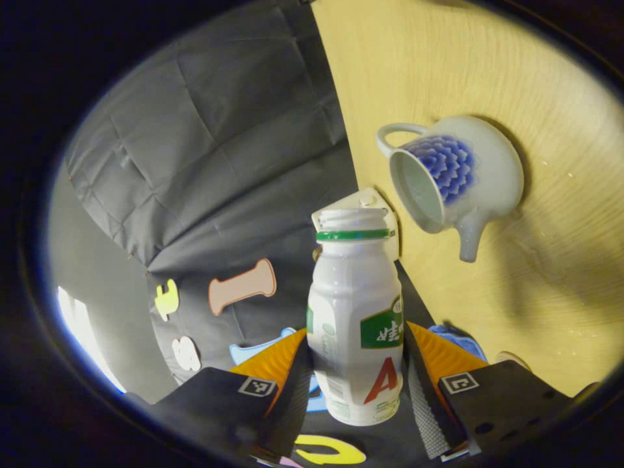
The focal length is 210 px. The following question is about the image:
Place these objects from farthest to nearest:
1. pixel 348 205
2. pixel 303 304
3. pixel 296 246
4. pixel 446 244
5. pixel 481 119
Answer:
1. pixel 296 246
2. pixel 303 304
3. pixel 348 205
4. pixel 446 244
5. pixel 481 119

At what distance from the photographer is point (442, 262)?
316 millimetres

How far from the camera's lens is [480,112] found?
86mm

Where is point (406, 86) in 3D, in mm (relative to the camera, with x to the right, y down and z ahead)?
(85, -177, 149)

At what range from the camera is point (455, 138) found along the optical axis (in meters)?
0.09

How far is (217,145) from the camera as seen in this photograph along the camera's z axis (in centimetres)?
61.7

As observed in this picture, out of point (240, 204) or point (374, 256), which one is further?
point (240, 204)

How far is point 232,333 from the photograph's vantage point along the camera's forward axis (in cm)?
61.0

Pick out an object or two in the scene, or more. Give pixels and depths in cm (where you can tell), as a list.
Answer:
- water bottle (356, 319)
- teapot (457, 176): 8.5 cm

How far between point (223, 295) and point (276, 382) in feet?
2.38

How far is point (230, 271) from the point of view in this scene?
753 mm

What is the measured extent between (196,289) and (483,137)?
0.96m

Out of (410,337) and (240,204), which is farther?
(240,204)

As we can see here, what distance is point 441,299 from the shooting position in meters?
0.40

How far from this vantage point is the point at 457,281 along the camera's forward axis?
0.925 feet

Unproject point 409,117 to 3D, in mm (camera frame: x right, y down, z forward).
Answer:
(100, -153, 184)

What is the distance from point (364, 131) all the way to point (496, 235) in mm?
316

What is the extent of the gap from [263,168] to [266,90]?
328 millimetres
